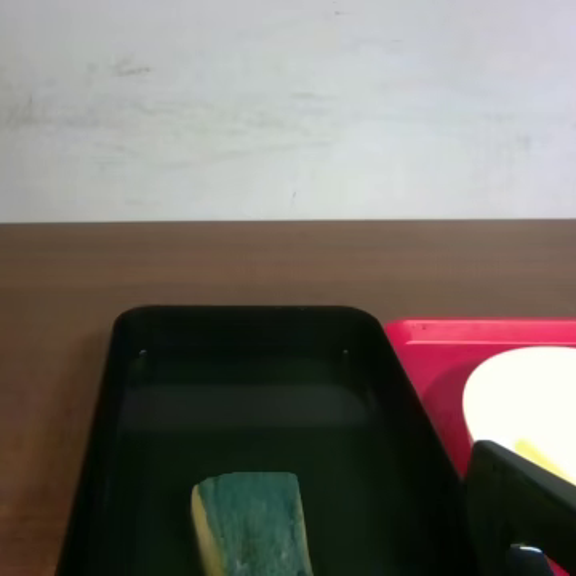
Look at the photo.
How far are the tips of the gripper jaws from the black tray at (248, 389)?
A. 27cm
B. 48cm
A
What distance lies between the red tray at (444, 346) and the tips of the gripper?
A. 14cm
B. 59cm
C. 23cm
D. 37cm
D
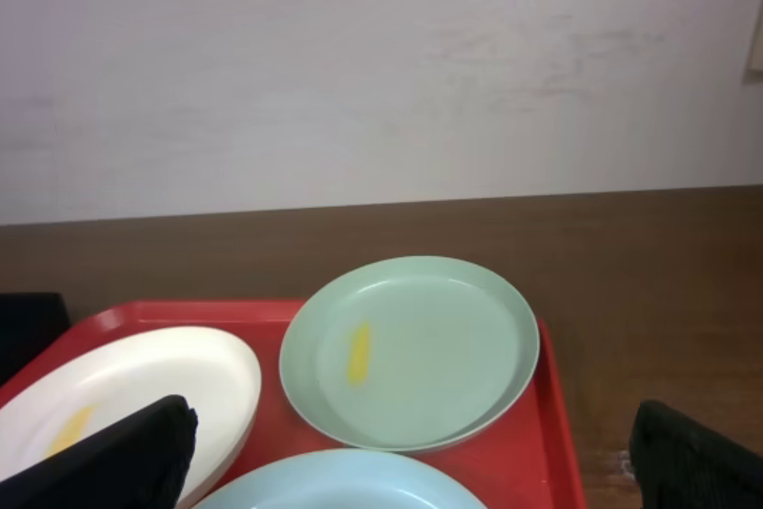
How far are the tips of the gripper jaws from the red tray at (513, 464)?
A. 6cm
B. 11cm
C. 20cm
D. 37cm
C
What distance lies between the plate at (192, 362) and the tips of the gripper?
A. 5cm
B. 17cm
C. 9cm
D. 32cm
D
